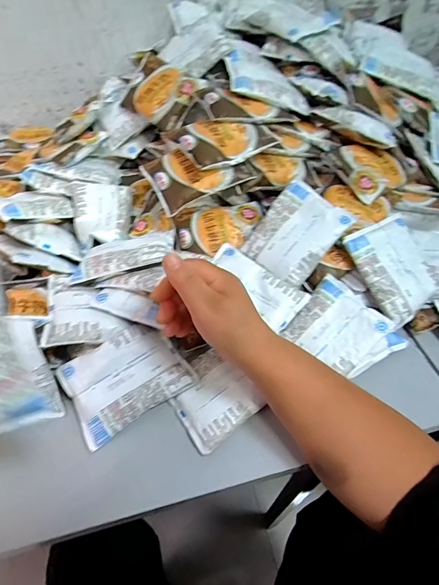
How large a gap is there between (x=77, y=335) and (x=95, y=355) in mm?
29

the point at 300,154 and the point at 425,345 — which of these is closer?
the point at 425,345

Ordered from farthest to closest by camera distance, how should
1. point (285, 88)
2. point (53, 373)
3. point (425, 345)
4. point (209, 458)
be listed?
point (285, 88), point (425, 345), point (53, 373), point (209, 458)

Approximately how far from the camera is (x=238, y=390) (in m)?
0.391

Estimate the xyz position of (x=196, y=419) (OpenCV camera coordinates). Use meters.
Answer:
(-0.025, 0.134, 0.379)

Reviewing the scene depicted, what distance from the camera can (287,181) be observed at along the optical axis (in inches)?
19.93

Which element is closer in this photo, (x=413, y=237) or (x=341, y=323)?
(x=341, y=323)

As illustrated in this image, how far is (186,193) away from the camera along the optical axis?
465 mm

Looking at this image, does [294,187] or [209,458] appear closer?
[209,458]

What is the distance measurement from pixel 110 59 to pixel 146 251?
21.94 inches

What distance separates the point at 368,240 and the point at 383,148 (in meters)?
0.150

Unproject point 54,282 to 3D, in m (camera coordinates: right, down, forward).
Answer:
(-0.199, -0.013, 0.435)

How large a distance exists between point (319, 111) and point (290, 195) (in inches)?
5.60

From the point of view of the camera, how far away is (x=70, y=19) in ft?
2.260

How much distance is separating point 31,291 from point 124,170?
29.4 cm

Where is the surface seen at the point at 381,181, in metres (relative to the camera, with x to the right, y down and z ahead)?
(0.222, -0.152, 0.493)

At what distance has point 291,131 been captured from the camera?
0.521 metres

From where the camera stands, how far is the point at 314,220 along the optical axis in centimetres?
46.1

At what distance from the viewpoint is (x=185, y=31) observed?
586 mm

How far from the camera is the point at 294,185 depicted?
47.7 cm

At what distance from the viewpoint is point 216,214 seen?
1.636ft

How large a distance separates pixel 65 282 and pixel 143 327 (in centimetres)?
11.3

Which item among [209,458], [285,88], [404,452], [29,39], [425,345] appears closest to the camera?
[404,452]
